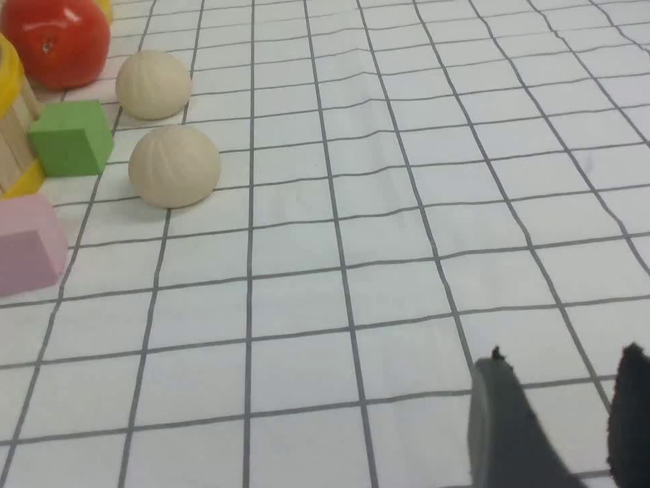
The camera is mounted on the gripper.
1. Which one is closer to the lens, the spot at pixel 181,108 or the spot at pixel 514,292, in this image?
spot at pixel 514,292
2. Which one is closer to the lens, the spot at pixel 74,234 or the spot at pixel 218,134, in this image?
spot at pixel 74,234
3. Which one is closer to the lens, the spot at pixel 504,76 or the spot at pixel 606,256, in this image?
spot at pixel 606,256
